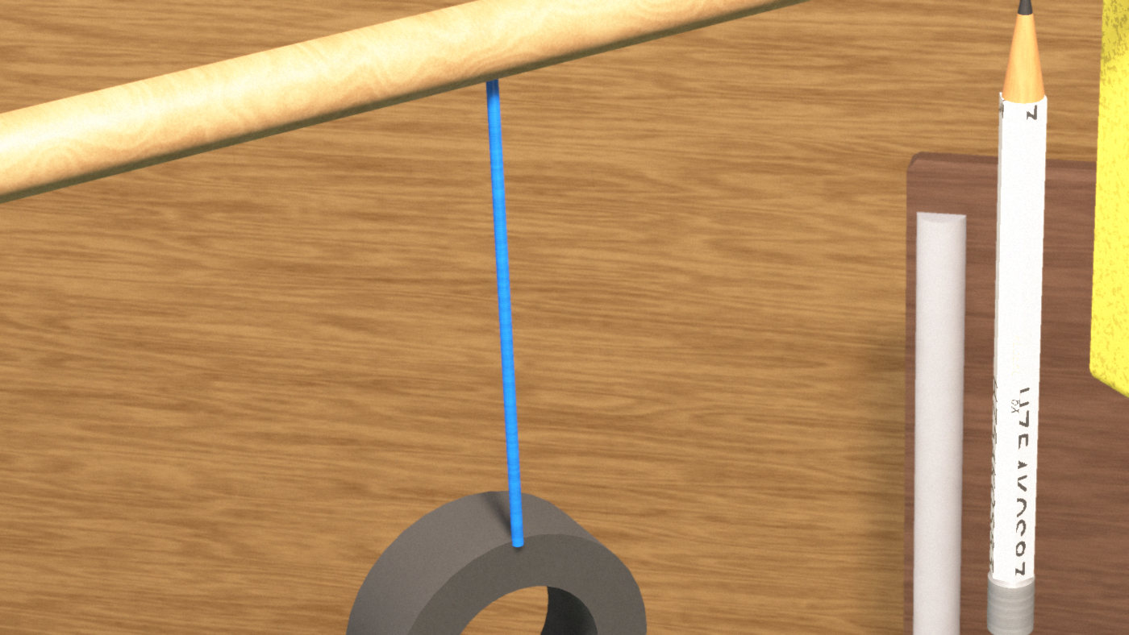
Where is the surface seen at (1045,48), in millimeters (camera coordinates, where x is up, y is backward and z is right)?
(205, -2373, 367)

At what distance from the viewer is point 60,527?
2.80 m

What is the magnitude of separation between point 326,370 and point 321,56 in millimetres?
2179

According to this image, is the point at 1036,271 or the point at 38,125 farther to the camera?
the point at 1036,271

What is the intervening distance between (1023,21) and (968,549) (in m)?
1.30

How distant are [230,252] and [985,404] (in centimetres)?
99.3

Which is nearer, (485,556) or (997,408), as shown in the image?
(485,556)

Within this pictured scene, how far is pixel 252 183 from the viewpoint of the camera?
2598 mm

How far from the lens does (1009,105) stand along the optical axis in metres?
0.57

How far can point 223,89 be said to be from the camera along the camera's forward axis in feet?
1.58

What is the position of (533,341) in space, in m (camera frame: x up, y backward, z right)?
(-0.020, -2.597, -0.026)

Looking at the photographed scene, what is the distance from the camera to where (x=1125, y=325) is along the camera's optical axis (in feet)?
2.10

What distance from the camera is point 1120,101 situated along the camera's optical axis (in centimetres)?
62.3

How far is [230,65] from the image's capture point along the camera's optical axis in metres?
0.48

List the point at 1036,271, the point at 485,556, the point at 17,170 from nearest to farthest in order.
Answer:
1. the point at 17,170
2. the point at 485,556
3. the point at 1036,271

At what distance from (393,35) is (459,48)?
11 millimetres

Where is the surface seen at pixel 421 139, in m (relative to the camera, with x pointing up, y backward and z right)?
(0.146, -2.540, -0.117)

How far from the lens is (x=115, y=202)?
2640 millimetres

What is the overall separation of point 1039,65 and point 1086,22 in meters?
1.82

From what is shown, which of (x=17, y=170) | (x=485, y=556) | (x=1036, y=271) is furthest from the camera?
(x=1036, y=271)

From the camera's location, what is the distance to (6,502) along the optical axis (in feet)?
9.21

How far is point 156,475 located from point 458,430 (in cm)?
29.2

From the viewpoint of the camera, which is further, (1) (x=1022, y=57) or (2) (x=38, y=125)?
(1) (x=1022, y=57)
